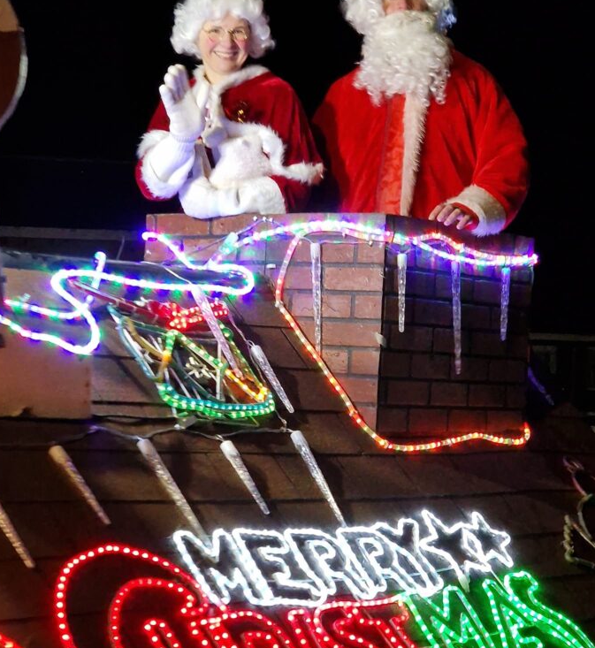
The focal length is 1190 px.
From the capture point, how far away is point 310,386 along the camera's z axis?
410cm

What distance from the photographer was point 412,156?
4747 millimetres

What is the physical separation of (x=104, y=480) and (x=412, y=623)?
3.28ft

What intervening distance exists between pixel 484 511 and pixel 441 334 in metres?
0.70

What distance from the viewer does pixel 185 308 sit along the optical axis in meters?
3.99

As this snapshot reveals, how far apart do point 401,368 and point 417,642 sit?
113 cm

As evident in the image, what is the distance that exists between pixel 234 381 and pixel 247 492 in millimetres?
445

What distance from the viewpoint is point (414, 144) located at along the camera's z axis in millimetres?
4760

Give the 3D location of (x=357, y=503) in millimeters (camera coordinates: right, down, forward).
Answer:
(190, 568, 3753)

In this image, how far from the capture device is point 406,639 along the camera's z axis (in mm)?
3392

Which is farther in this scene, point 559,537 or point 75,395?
point 559,537

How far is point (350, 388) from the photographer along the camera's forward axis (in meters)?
4.18

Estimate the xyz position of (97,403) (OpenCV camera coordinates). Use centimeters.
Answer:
(-58, 23, 348)

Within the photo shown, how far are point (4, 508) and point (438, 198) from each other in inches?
96.4

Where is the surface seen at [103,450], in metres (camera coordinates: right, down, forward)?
(-0.54, 0.35, 3.33)

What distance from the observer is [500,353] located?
4.63m

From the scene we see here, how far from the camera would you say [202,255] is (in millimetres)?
4555

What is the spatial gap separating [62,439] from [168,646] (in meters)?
0.66

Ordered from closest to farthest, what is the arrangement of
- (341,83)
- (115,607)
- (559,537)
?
(115,607) → (559,537) → (341,83)

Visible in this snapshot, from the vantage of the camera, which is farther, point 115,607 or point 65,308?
point 65,308

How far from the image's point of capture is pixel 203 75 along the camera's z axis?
15.6ft

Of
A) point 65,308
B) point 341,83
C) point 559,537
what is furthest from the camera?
point 341,83

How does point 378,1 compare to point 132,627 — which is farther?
point 378,1
